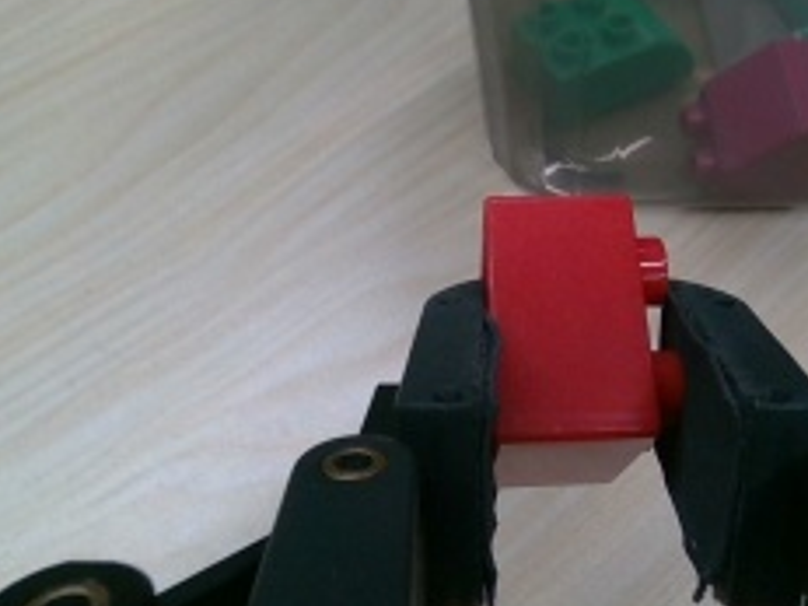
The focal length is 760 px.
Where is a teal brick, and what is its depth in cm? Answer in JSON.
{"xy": [599, 54], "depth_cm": 16.5}
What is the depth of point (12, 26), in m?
0.26
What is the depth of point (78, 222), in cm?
22.1
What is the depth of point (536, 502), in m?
0.18
